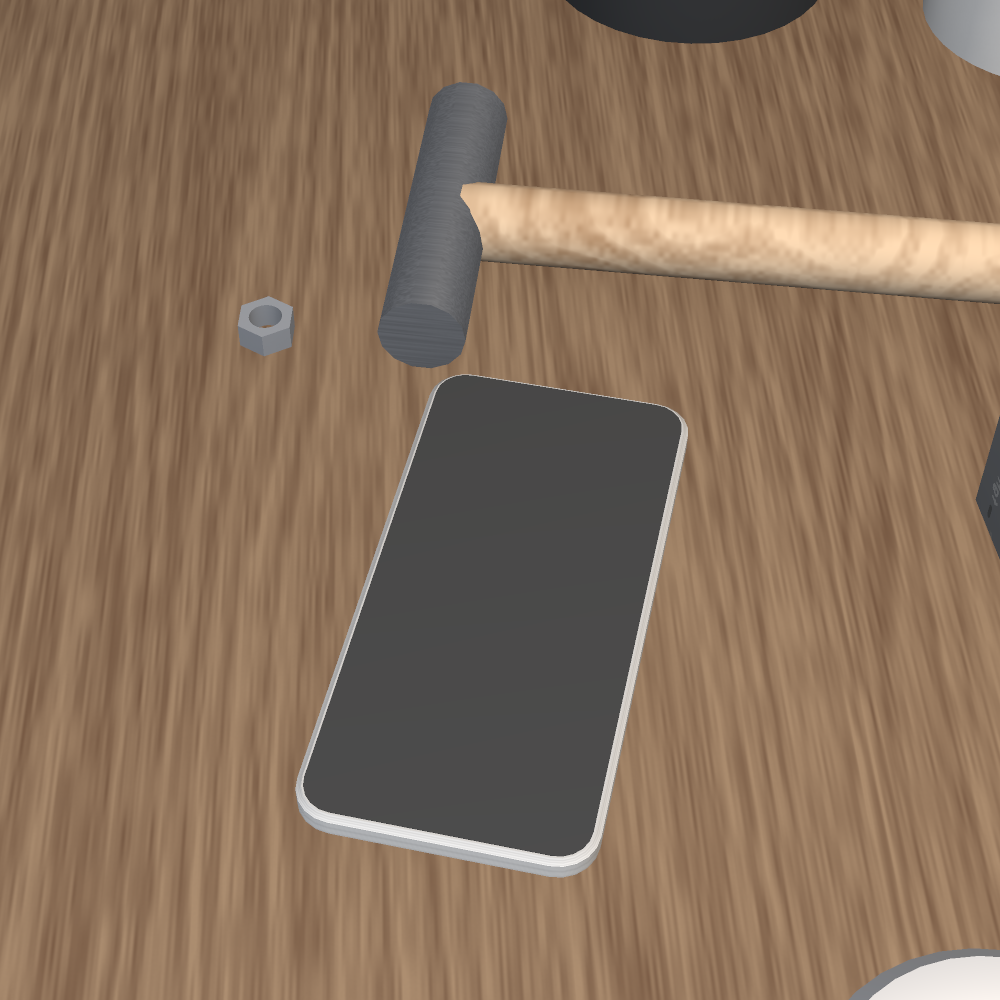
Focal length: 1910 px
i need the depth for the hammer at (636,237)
59.9 cm.
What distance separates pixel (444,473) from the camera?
54.9 cm.
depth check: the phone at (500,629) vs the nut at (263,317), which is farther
The nut.
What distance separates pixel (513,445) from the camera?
55.6 cm.
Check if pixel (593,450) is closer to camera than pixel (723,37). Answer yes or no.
Yes.
